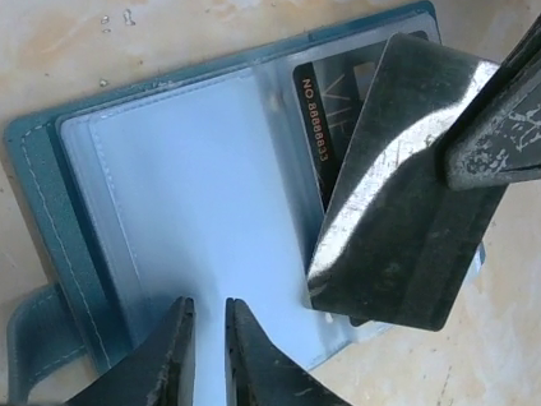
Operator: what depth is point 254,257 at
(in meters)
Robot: I'd say 0.160 meters.
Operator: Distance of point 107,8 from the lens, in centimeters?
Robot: The depth is 14.3 centimeters.
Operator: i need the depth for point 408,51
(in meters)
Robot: I'd estimate 0.175 meters.
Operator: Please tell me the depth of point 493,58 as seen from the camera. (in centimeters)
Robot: The depth is 24.3 centimeters.
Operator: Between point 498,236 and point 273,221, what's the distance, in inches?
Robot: Approximately 5.1 inches.
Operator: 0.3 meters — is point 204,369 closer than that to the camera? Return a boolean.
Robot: True
